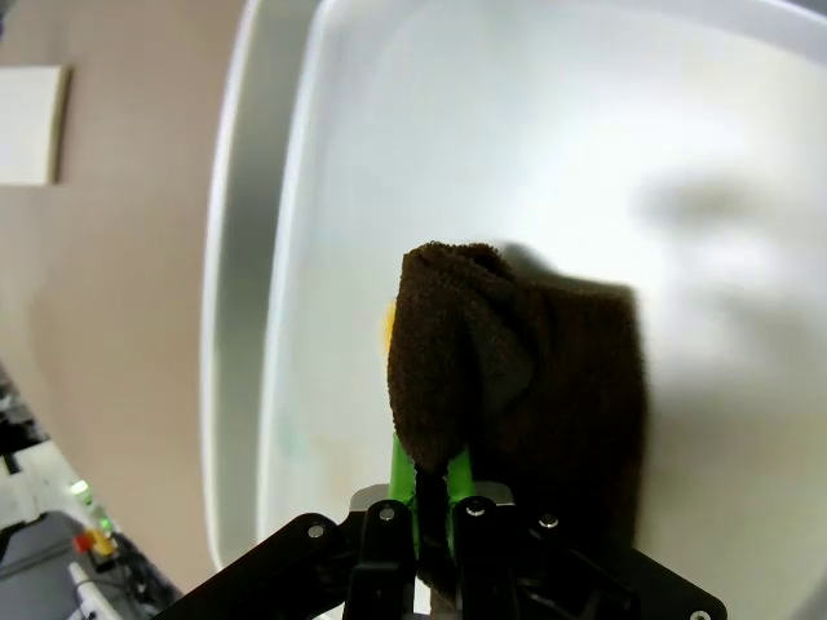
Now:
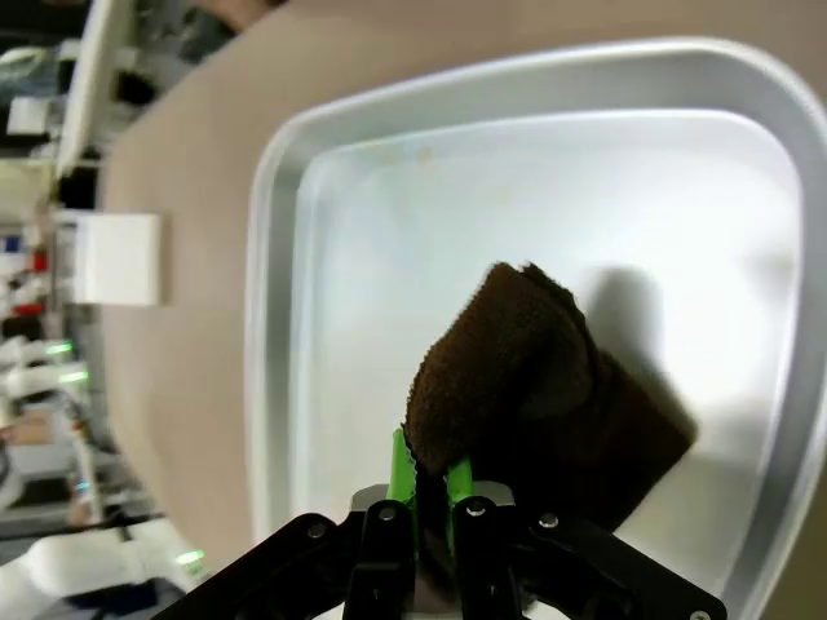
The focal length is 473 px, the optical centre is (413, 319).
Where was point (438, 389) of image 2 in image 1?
moved
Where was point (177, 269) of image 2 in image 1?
[77, 134]
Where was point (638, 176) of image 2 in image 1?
out of view
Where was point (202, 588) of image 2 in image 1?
on the gripper
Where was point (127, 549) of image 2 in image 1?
[16, 482]
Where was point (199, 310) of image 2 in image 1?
[104, 187]
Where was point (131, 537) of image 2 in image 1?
[18, 468]
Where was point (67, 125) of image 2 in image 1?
out of view
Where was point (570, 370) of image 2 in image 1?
moved
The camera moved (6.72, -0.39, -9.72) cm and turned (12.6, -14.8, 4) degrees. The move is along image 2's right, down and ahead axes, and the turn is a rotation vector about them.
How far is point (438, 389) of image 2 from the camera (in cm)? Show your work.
Match in image 1: it moved, so can't triangulate
Depth by eye ~ 12.4 cm
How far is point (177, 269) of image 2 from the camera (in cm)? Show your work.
Match in image 1: (77, 134)
Lens distortion: too large to triangulate
Depth by eye ~ 47.0 cm
